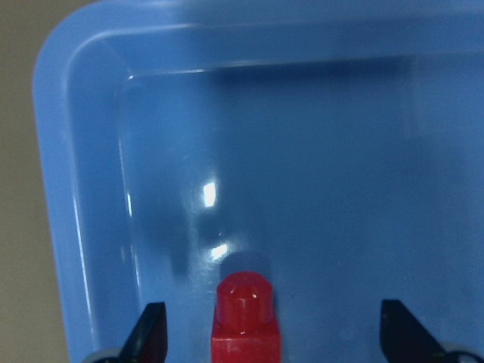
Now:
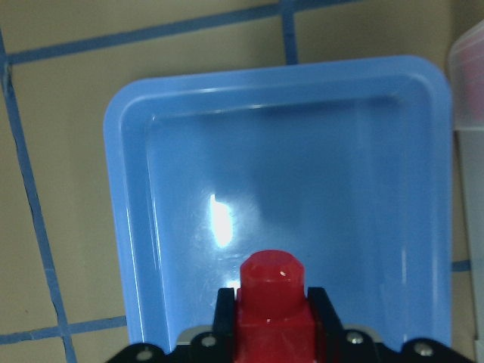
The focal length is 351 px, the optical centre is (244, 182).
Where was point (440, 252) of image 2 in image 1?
out of view
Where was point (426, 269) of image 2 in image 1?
out of view
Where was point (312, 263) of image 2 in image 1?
hidden
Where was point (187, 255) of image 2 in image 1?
[186, 306]
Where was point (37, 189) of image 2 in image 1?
out of view
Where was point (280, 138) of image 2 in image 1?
[345, 117]
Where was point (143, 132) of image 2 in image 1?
[112, 102]
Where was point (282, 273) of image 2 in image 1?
moved
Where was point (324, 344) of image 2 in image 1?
on the gripper
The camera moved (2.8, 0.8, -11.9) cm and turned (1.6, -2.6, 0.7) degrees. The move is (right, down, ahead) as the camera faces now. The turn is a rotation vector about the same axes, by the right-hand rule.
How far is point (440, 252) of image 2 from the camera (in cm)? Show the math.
Same point in image 1: out of view, so can't triangulate
Depth ≈ 26.9 cm
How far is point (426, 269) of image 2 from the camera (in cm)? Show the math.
Same point in image 1: out of view, so can't triangulate
Depth ≈ 28.0 cm
